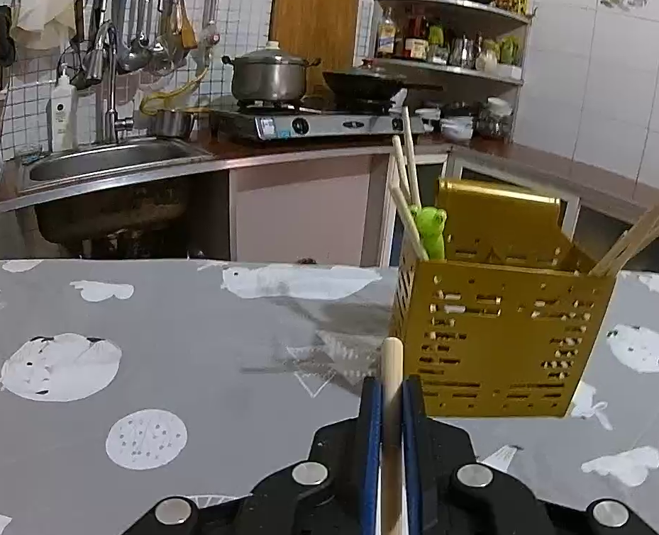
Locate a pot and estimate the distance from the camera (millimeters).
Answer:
(267, 76), 1246 millimeters

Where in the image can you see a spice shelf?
(451,37)

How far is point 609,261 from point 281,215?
1.102 meters

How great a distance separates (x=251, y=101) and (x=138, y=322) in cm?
107.9

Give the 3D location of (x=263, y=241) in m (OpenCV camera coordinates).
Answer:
(-0.195, -0.078, 1.288)

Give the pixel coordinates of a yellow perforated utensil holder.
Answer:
(494, 348)

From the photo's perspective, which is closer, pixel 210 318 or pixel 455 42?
pixel 210 318

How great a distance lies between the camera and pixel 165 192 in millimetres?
1085

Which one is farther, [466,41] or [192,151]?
[466,41]

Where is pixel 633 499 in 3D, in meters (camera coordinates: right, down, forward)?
(0.212, 0.167, 0.225)

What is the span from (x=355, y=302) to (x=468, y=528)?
393 millimetres

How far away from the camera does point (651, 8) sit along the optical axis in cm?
122.6

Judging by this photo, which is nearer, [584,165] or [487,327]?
[487,327]

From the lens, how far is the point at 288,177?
1258 millimetres

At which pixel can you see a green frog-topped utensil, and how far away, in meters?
(431,230), 0.253 meters

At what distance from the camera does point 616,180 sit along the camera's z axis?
1420mm

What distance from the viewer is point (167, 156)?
1.105 metres

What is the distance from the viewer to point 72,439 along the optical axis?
0.850 feet

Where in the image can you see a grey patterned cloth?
(107, 370)

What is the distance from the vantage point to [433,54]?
1800 mm

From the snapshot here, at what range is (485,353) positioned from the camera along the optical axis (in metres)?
0.291

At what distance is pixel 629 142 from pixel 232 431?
1.913 m

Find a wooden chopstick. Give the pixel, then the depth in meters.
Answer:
[392,511], 0.098 meters
